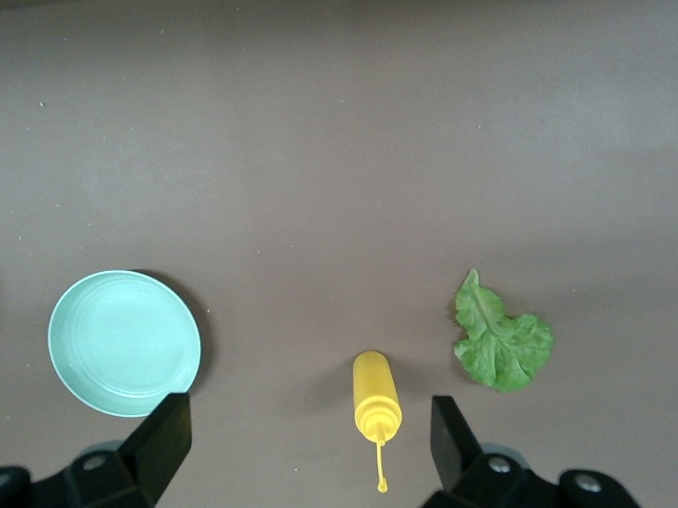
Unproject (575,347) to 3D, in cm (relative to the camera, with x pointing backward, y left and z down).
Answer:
(-54.1, -31.1, 12.2)

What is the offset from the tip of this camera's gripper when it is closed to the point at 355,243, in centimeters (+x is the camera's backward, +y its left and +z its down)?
(-36.2, -2.8, -7.5)

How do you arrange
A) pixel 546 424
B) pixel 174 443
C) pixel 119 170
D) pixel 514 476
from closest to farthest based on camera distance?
pixel 514 476
pixel 174 443
pixel 119 170
pixel 546 424

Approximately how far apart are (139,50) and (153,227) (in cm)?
21.7

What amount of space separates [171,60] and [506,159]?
0.43 meters

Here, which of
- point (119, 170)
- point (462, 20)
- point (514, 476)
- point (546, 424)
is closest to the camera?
point (514, 476)

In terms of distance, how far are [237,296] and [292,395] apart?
15.4 centimetres

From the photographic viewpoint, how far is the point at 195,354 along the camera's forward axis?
53.2 centimetres

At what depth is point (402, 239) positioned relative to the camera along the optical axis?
524 millimetres

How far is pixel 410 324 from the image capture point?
54.0 centimetres

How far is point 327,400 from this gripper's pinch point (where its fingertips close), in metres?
0.42

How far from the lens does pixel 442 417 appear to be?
13.0 cm

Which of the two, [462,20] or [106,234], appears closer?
[462,20]

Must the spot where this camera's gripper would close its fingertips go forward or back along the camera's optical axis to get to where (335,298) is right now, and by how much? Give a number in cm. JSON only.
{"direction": "forward", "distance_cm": 37.3}

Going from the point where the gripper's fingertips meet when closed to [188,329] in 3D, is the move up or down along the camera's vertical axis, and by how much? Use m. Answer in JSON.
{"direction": "down", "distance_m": 0.037}

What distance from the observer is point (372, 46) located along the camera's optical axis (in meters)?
0.49

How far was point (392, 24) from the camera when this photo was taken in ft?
1.60

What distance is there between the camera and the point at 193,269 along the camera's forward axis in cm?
53.4

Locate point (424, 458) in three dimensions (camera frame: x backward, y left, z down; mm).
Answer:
(-568, -115, 283)

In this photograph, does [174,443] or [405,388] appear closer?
[174,443]

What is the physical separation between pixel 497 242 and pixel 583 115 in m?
0.18

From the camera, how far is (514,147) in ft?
1.66

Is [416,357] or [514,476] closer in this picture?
[514,476]

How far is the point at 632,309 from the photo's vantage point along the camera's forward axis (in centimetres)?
53.2

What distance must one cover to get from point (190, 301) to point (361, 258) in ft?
0.76

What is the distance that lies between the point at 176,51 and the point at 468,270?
455 millimetres

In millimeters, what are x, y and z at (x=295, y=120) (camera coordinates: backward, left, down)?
(-505, 58, -167)
